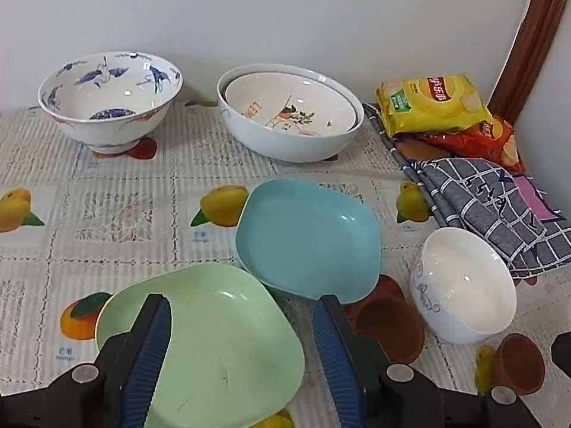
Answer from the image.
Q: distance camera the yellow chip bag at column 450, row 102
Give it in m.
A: around 0.475 m
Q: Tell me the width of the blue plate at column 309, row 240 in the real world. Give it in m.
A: around 0.144 m
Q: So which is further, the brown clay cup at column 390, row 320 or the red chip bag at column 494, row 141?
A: the red chip bag
